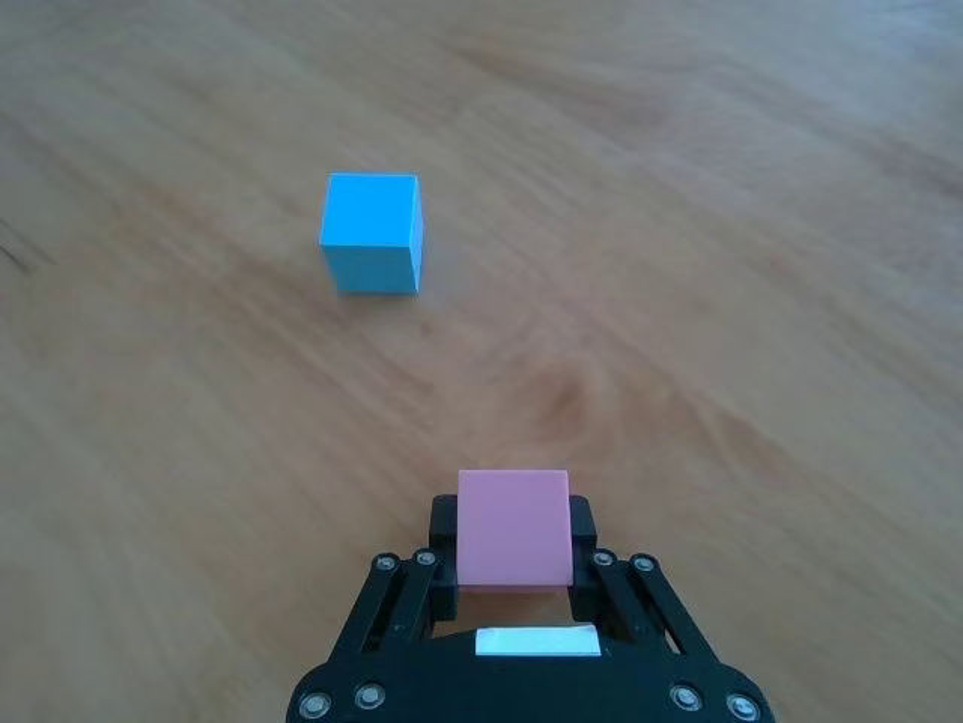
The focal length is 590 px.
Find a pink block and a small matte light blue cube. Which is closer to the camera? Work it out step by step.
Pink block: at (513, 511), depth ≈ 15.4 cm
Small matte light blue cube: at (372, 226), depth ≈ 19.4 cm
Comparison: 15.4 < 19.4
Closer to the camera: pink block
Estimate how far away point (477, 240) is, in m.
0.23
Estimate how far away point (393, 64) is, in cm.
26.8
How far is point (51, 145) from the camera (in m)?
0.25
